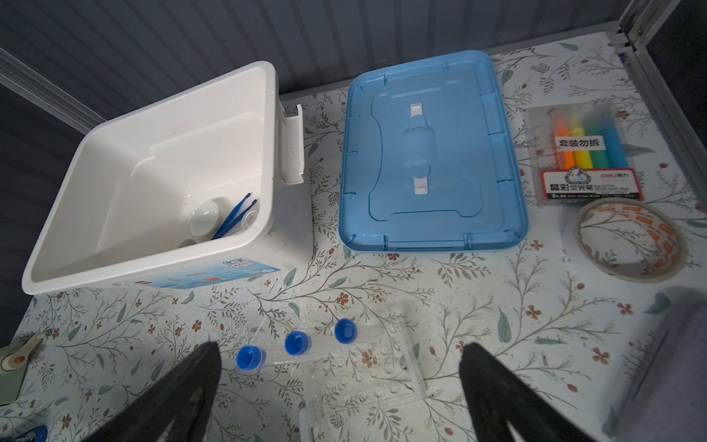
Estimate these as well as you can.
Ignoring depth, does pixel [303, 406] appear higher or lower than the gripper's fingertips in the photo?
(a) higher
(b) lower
(b) lower
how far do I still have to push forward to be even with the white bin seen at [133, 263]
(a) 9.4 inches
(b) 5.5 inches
(b) 5.5 inches
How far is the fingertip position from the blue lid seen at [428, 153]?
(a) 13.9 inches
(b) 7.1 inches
(a) 13.9 inches
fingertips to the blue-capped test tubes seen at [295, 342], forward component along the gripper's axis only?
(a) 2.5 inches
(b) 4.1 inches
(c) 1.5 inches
(a) 2.5 inches
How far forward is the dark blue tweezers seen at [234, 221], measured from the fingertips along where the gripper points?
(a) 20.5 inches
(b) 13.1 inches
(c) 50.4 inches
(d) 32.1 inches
(b) 13.1 inches
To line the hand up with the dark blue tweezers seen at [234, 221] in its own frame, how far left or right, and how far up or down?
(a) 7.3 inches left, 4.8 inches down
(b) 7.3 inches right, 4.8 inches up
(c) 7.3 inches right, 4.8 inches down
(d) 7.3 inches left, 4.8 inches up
(a) 7.3 inches left, 4.8 inches down
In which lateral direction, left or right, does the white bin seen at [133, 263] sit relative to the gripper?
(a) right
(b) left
(b) left
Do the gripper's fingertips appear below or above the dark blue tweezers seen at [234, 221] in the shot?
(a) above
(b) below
(b) below
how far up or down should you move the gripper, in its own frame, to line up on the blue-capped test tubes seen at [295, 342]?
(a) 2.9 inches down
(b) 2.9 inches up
(a) 2.9 inches down
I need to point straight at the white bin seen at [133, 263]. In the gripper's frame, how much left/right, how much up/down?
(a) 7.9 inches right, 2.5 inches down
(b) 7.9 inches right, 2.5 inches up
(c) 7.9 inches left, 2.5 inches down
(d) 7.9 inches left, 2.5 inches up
(c) 7.9 inches left, 2.5 inches down
